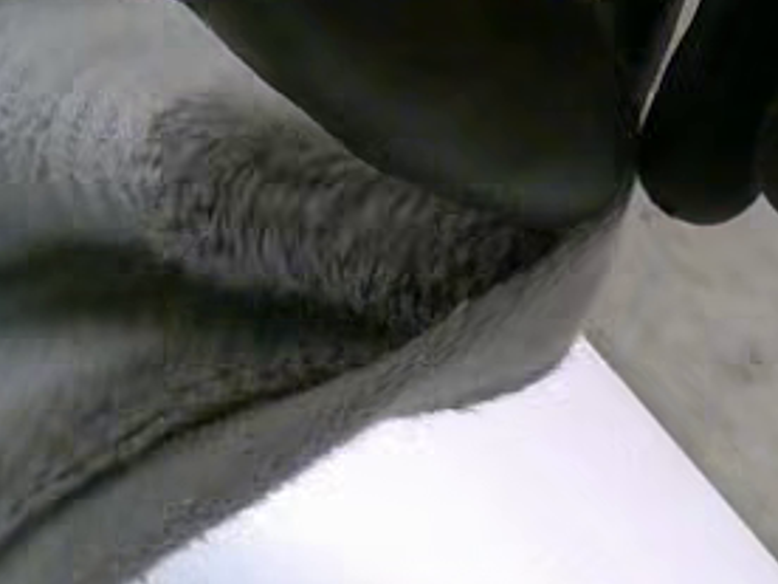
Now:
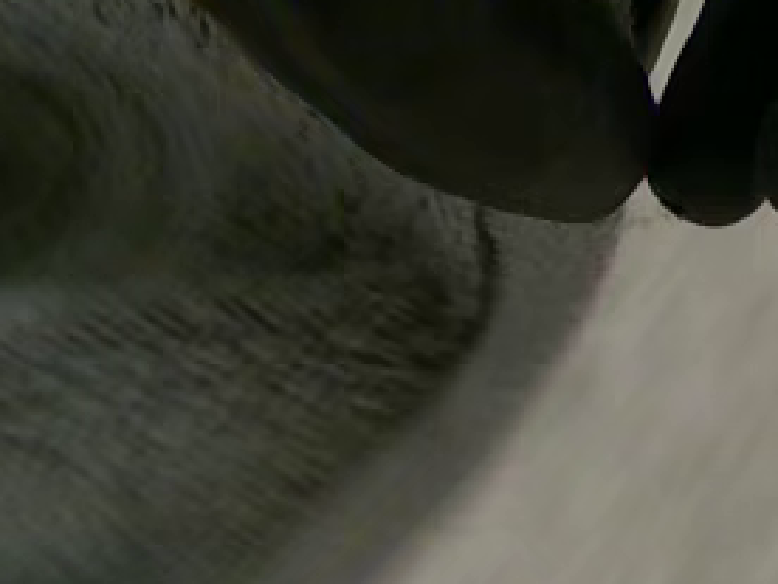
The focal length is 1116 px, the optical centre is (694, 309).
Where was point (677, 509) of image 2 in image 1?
out of view
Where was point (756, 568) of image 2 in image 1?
out of view
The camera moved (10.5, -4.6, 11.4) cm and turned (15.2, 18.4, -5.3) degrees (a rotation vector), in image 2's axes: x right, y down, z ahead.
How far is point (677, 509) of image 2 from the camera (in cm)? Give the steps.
Match in image 1: out of view, so can't triangulate
Estimated depth ≈ 57.3 cm
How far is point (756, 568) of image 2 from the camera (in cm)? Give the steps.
Match in image 1: out of view, so can't triangulate
Estimated depth ≈ 56.4 cm
